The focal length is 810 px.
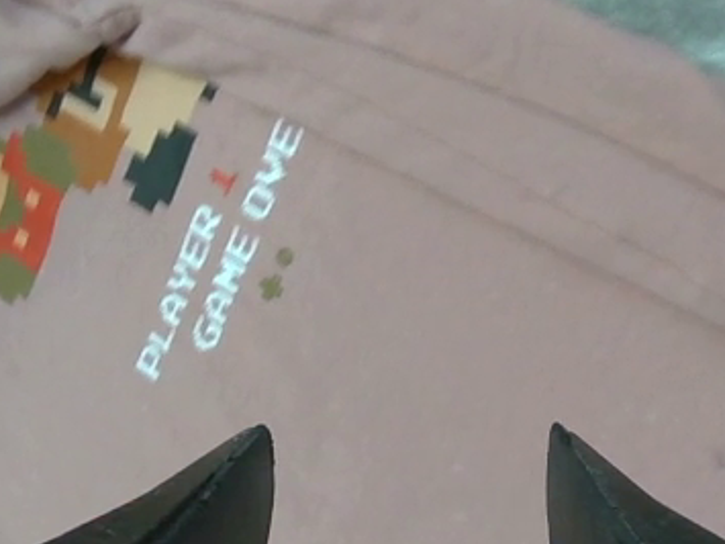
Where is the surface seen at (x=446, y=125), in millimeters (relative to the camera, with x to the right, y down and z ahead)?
(31, -53, 300)

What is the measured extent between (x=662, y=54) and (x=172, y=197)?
20.8 cm

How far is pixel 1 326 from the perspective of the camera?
402 millimetres

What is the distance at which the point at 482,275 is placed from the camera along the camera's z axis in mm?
296

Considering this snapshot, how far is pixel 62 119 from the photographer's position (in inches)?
15.32

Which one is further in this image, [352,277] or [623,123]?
[352,277]

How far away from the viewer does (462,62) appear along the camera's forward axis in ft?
0.988

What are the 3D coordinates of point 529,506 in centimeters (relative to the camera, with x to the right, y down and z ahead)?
(6.1, 8.5, 28.3)

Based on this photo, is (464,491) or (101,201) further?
(101,201)

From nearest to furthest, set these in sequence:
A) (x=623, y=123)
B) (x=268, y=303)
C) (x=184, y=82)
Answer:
1. (x=623, y=123)
2. (x=268, y=303)
3. (x=184, y=82)

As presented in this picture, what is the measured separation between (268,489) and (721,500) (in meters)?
0.180

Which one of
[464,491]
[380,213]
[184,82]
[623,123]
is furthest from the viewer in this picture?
[184,82]

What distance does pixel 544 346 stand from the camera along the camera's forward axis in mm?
284

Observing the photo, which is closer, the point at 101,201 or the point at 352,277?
the point at 352,277

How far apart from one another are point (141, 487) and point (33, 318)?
3.88 inches

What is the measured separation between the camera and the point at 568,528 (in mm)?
115

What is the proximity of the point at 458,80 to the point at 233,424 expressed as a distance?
166mm

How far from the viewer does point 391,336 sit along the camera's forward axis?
0.311m

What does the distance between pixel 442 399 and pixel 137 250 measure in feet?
0.511

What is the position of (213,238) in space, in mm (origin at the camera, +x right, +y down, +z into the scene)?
(-62, -14, 349)

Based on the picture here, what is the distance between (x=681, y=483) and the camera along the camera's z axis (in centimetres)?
26.1

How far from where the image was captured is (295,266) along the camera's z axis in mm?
331

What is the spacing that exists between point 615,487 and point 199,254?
26.9cm
